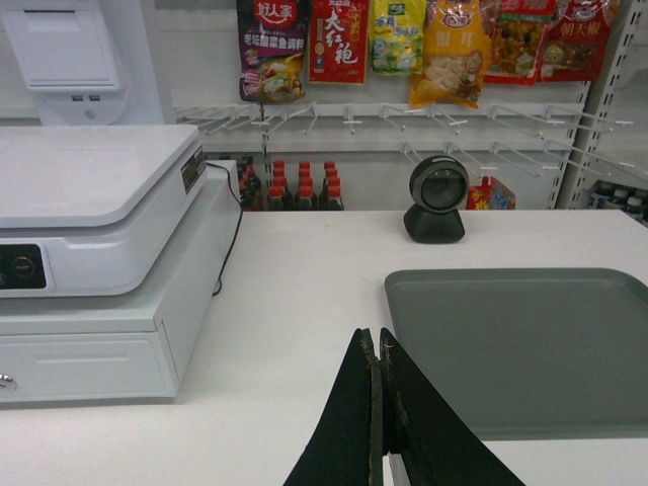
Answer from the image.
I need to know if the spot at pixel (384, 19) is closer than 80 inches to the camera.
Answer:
Yes
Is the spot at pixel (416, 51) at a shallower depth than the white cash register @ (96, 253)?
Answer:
No
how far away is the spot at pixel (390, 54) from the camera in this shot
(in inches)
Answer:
It's about 39.6 inches away.
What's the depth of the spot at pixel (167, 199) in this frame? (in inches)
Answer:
The camera is 16.2 inches from the spot at pixel (167, 199).
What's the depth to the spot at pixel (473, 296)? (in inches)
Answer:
It's about 21.2 inches away.
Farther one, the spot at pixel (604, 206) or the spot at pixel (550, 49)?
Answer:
The spot at pixel (604, 206), it's more distant.
